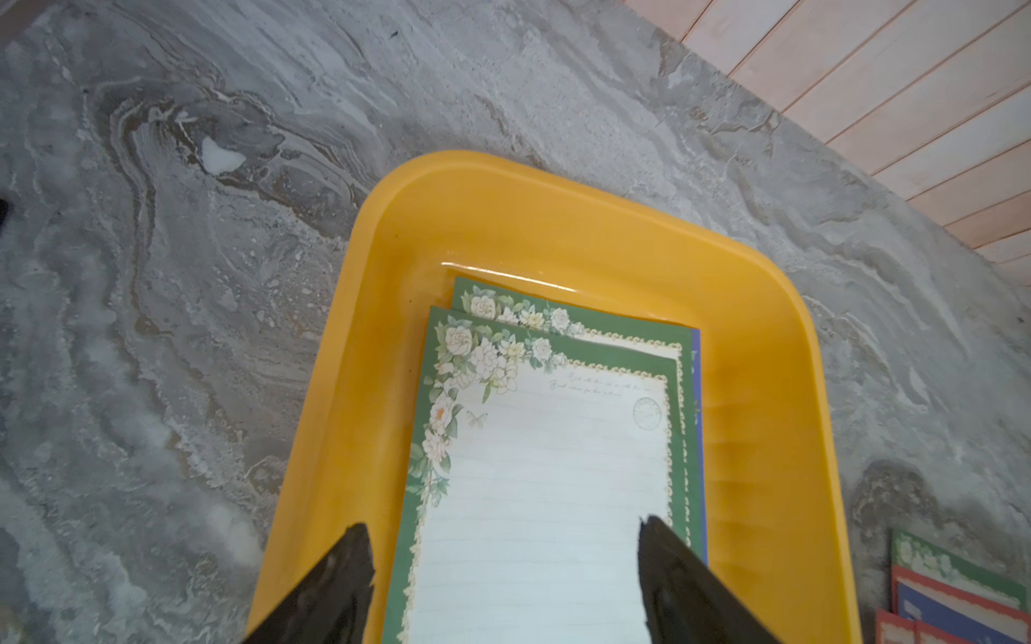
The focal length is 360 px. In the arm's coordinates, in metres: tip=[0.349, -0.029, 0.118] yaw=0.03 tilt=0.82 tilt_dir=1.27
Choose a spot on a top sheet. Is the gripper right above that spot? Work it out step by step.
Top sheet: at (547, 474)
Where the gripper would land: (446, 492)
Offset right in the image ≈ 0.055 m
Offset up in the image ≈ 0.006 m
Image right, in the arm's axes = (cos(yaw), sin(yaw)) = (cos(0.03), sin(0.03)) = (1.000, 0.030)
Image up, in the arm's axes = (-sin(yaw), cos(yaw)) = (-0.030, 1.000)
Move = offset right · image right + offset up · image up = 0.055 · (1.000, 0.030) + 0.006 · (-0.030, 1.000) = (0.055, 0.008) m
Target = tip + move = (0.349, -0.029) + (0.055, 0.008) = (0.404, -0.021) m
Length of the move = √(0.055² + 0.008²) = 0.056 m
Lined up (within 0.02 m)? 0.056 ≥ 0.02, so no
